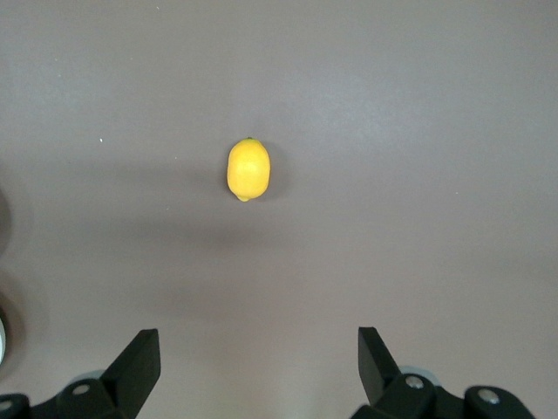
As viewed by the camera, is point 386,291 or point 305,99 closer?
point 305,99

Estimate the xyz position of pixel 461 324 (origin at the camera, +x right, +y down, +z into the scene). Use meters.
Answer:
(0.306, 0.192, 0.568)

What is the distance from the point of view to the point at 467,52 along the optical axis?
0.479 m

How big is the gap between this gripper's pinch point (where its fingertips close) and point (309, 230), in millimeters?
381

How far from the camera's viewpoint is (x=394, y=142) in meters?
0.508

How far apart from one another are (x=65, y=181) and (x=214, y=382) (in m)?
0.425

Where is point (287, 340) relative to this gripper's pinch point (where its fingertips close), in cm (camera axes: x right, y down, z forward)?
(2.1, 16.3, 41.7)

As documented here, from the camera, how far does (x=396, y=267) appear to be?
550mm

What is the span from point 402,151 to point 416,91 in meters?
0.088

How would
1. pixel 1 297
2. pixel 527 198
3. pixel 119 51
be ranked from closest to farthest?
pixel 119 51
pixel 527 198
pixel 1 297

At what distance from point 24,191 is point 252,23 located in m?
0.442

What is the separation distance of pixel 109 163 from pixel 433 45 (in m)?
0.514

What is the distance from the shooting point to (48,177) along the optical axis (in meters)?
0.530

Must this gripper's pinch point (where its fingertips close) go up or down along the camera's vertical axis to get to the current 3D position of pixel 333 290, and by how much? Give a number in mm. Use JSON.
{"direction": "down", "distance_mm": 72}

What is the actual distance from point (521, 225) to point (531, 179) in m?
0.074

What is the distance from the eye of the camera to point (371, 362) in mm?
125

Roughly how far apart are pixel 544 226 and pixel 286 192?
0.413 m

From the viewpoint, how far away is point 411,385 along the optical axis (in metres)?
0.102

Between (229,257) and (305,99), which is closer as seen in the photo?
(305,99)

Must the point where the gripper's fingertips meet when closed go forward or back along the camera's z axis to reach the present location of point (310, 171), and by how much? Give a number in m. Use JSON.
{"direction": "forward", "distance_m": 0.356}

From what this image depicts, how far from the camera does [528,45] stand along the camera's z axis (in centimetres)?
47.5

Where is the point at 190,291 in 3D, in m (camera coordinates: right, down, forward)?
(-0.152, 0.135, 0.565)

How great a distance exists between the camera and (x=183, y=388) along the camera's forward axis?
0.605 meters

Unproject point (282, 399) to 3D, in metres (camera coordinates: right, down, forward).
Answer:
(0.003, 0.340, 0.606)

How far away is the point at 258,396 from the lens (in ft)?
1.986

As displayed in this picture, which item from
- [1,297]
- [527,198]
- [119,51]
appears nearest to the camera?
[119,51]

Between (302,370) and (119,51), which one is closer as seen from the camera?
(119,51)
